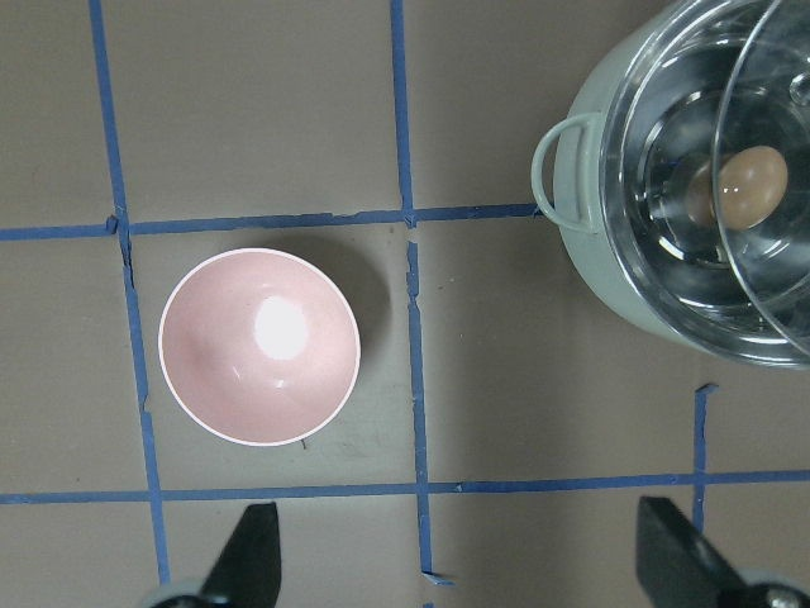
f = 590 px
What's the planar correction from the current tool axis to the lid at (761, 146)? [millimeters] 224 millimeters right; 138 millimeters up
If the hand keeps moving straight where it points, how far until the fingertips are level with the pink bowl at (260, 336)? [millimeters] approx. 335 millimeters
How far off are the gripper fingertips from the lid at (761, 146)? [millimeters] approx. 366 millimeters
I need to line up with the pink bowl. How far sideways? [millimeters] 140 millimeters left
